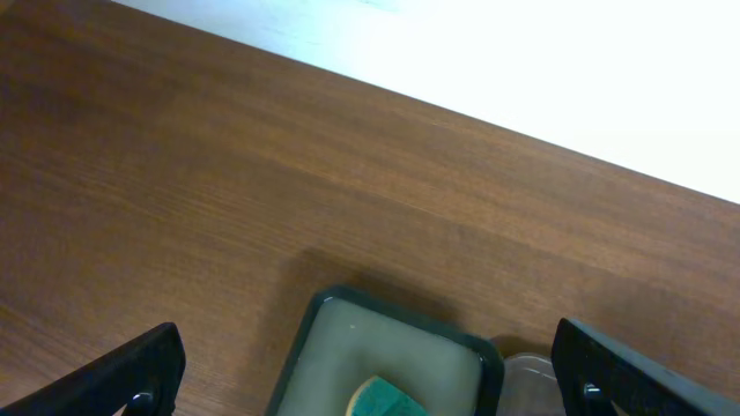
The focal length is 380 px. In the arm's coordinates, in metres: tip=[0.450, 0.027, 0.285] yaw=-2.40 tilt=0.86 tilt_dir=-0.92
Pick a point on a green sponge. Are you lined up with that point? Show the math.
Green sponge: at (378, 399)
Where the gripper would land if lowered vertically: (338, 360)
Error right in the image: about 0.036 m
Error up in the image: about -0.032 m
Image right, in the arm's axes = (cos(yaw), sin(yaw)) = (cos(-2.40), sin(-2.40)) = (-0.737, -0.675)
Image up, in the arm's axes = (-sin(yaw), cos(yaw)) = (0.675, -0.737)
Move = error right * image right + error up * image up = 0.036 * (-0.737, -0.675) + (-0.032) * (0.675, -0.737) = (-0.048, -0.001) m
New position = tip + move = (0.450, 0.027) + (-0.048, -0.001) = (0.402, 0.026) m
Length of the move = sqrt((-0.048)^2 + (-0.001)^2) = 0.048 m
Lined up (within 0.02 m)? 0.048 >= 0.02, so no
